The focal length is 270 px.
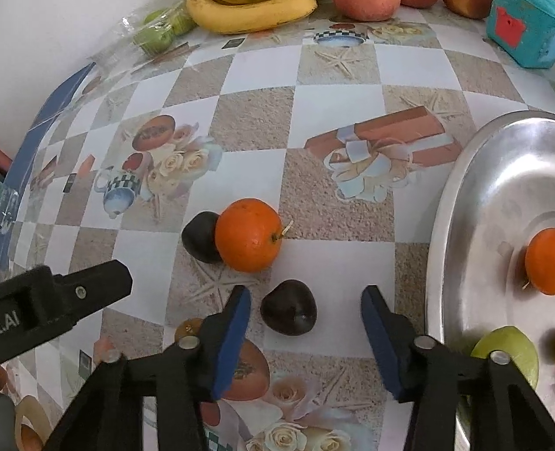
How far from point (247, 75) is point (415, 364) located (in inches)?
9.28

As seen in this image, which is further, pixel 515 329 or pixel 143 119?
pixel 143 119

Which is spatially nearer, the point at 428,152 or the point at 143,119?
the point at 428,152

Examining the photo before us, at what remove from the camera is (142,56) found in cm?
30.6

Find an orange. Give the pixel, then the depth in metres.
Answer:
[249,234], 0.121 metres

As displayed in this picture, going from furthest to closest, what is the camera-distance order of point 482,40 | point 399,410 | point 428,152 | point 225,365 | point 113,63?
point 113,63 → point 482,40 → point 428,152 → point 399,410 → point 225,365

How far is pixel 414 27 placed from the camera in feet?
0.622

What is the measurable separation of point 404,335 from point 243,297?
0.065 m

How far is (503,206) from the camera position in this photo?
0.116 m

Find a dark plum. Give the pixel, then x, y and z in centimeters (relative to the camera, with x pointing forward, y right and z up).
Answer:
(288, 312), at (11.7, 0.5, -4.0)

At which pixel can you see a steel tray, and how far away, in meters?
(501, 168), 0.115 meters

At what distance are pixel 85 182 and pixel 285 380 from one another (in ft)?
0.867

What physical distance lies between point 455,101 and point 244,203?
16.6cm

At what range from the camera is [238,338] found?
92 mm

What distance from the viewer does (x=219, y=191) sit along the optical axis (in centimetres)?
17.1

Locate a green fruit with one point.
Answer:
(508, 346)

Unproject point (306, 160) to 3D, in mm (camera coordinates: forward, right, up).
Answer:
(162, 17, 40)

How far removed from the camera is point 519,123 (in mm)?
100

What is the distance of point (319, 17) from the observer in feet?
0.751

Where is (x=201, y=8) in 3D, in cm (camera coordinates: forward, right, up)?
(23.1, -9.9, 25.7)

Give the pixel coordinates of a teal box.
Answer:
(529,28)

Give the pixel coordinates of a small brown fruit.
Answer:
(188, 329)

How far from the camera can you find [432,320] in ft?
0.282
